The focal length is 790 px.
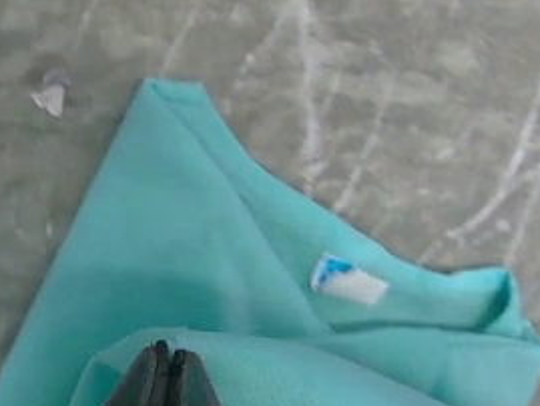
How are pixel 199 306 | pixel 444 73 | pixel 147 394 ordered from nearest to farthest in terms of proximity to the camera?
pixel 147 394
pixel 199 306
pixel 444 73

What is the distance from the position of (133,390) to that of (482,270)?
242 millimetres

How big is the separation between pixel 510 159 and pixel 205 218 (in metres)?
0.15

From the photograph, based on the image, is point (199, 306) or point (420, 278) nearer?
point (199, 306)

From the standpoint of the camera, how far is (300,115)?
10.63 inches

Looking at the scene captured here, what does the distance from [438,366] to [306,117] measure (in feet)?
0.38

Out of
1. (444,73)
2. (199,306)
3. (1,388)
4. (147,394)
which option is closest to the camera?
(147,394)

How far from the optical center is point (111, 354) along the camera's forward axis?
227mm

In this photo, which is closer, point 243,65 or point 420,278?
point 243,65

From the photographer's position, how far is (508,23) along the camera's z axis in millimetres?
320

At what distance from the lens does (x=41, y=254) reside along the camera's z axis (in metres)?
0.23

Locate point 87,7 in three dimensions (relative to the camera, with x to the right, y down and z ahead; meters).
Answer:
(-0.051, -0.054, 0.222)

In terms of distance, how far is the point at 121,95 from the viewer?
0.760ft

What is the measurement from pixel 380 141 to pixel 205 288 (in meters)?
0.09

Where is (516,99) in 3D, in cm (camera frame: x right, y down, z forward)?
(9.9, -4.1, 33.0)

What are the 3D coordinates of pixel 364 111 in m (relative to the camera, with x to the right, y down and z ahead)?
(0.033, -0.032, 0.285)

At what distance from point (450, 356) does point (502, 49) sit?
0.12 meters

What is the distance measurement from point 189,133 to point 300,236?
58 millimetres

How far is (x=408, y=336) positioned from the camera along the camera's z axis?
30.3 cm

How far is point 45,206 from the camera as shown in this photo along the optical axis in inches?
8.77

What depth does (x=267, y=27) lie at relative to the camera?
257 mm

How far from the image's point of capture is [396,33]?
288 millimetres
